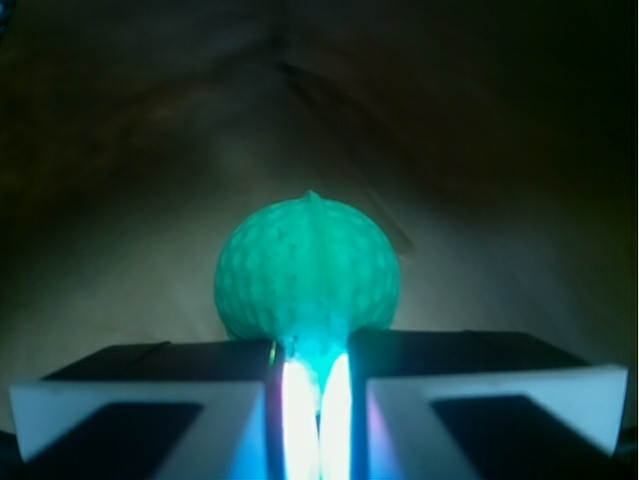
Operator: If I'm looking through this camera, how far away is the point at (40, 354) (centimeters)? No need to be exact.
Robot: ~10 cm
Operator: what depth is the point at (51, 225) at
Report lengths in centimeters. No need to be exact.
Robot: ~11 cm
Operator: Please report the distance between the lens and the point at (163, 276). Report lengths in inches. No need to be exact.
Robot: ~4 in
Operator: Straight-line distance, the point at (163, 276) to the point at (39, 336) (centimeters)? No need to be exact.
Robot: ~5 cm
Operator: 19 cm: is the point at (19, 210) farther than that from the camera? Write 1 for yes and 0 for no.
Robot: 0
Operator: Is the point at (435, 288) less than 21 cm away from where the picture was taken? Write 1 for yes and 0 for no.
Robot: 1
